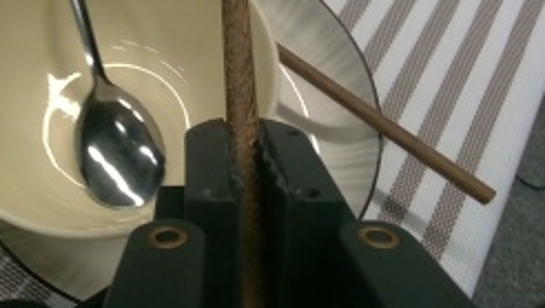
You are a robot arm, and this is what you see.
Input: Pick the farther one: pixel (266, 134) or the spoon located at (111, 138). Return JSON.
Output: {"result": "spoon located at (111, 138)"}
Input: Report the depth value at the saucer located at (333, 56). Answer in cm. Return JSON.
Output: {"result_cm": 23.9}
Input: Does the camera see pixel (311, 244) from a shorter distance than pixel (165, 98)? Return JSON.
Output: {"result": true}
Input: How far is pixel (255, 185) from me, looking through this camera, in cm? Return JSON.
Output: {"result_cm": 9.6}
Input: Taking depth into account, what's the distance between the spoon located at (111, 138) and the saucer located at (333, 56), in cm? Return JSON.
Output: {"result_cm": 11.6}
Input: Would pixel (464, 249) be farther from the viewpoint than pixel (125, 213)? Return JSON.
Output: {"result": true}
